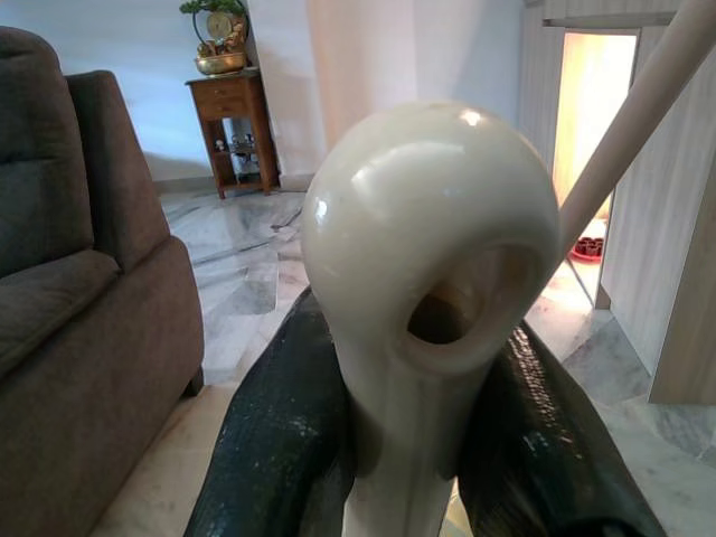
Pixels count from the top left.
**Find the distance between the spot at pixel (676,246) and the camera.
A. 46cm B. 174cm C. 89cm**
C. 89cm

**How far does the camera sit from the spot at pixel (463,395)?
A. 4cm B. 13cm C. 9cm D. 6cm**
D. 6cm

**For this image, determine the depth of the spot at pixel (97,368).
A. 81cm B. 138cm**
A. 81cm

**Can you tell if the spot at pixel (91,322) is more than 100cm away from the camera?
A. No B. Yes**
A. No

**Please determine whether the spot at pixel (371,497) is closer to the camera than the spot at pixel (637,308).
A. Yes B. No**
A. Yes

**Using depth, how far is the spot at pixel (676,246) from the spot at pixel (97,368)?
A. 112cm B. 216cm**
A. 112cm

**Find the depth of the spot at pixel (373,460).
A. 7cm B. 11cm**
A. 7cm

